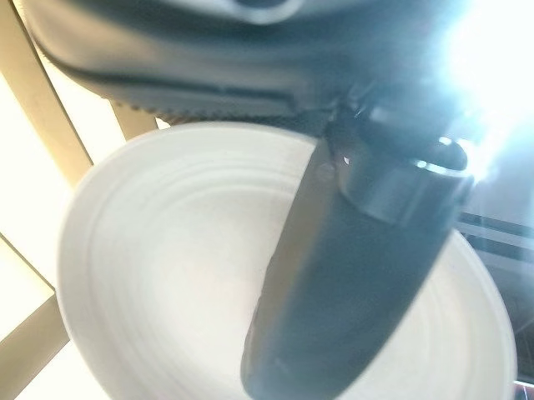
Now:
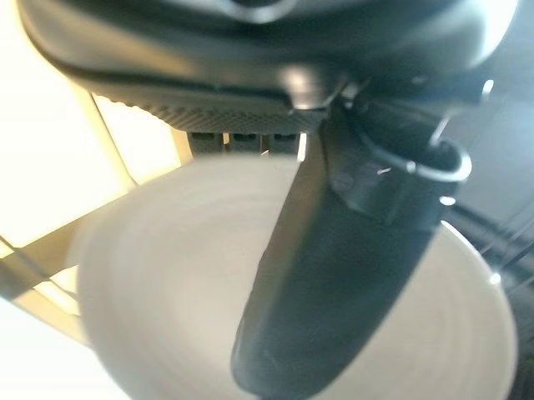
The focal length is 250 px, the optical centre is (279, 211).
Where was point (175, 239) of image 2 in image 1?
[127, 389]
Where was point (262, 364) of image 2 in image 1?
moved
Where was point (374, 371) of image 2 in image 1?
out of view
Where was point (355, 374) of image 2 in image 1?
out of view
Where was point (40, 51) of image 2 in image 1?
on the gripper
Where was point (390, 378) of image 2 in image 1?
out of view
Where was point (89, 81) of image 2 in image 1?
on the gripper
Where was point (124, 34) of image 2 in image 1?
on the gripper
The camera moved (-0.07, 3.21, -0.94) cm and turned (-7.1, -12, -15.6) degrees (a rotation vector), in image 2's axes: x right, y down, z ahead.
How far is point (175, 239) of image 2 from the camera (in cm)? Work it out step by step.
Same point in image 1: (127, 389)
Lens distortion: small
Without the rotation = (127, 389) rotated by (7.1, 12, 15.6) degrees = (167, 299)
Shift in y = 299 - 239 = 60 px
Pixels from centre = 299 - 211 = 88 px
Depth = (focal length * move down - pixels from centre * move ahead) / shift = (250 * 3.21 - 88 * (-0.94)) / 60 = (802.5 - (-82.72)) / 60 = 885.22 / 60 = 14.8 cm
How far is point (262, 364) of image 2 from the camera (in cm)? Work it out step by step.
Same point in image 1: it moved, so can't triangulate
Depth by eye: about 8.2 cm
